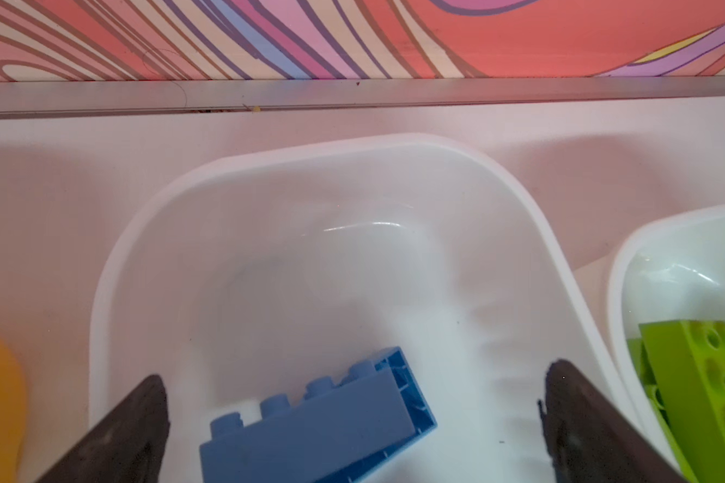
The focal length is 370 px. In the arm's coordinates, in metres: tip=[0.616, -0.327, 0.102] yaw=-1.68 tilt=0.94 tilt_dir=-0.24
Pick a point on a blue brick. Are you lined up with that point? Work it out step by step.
Blue brick: at (309, 440)
Going straight down, the gripper lands at: (304, 398)
Offset right in the picture ~ 0.001 m
Offset up in the picture ~ -0.011 m
Picture right, in the arm's axes = (cos(yaw), sin(yaw)) = (cos(-1.68), sin(-1.68)) = (-0.109, -0.994)
Picture up, in the arm's axes = (-sin(yaw), cos(yaw)) = (0.994, -0.109)
Move = offset right * picture right + offset up * picture up = 0.001 * (-0.109, -0.994) + (-0.011) * (0.994, -0.109) = (-0.011, 0.000) m
Target = tip + move = (0.616, -0.327) + (-0.011, 0.000) = (0.605, -0.327) m
Length of the move = sqrt((-0.011)**2 + 0.000**2) = 0.011 m
Lined up (within 0.02 m)? 0.011 < 0.02, so yes
